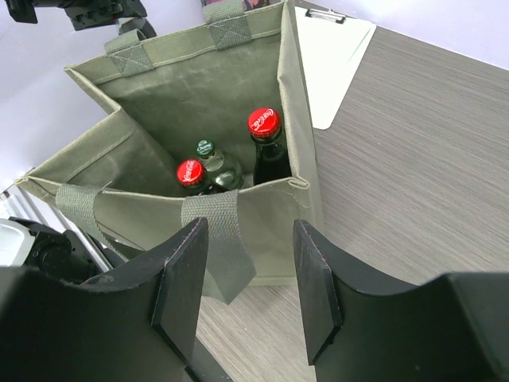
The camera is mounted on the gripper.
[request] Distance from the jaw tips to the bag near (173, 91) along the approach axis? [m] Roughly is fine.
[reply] 0.24 m.
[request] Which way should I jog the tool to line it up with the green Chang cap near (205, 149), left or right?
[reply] Left.
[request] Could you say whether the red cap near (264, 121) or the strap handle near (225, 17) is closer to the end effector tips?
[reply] The red cap.
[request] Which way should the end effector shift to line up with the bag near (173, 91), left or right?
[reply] Left.
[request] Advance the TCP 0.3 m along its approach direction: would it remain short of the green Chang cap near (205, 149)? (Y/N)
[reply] N.
